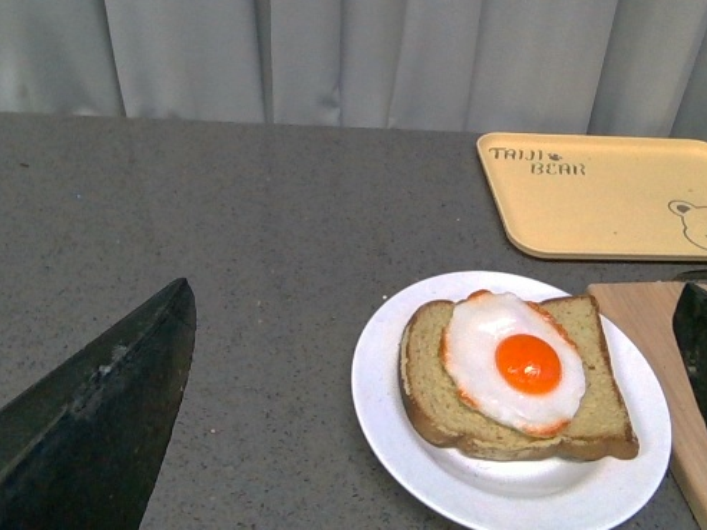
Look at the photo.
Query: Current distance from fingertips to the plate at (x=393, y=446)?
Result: Around 26.3 cm to the plate at (x=393, y=446).
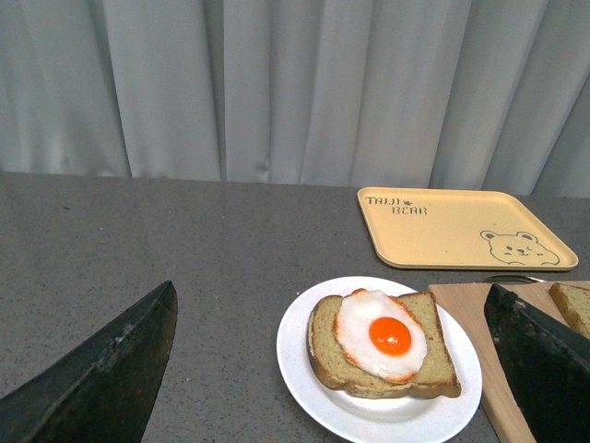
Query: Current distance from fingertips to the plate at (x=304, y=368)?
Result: Around 27.8 cm to the plate at (x=304, y=368).
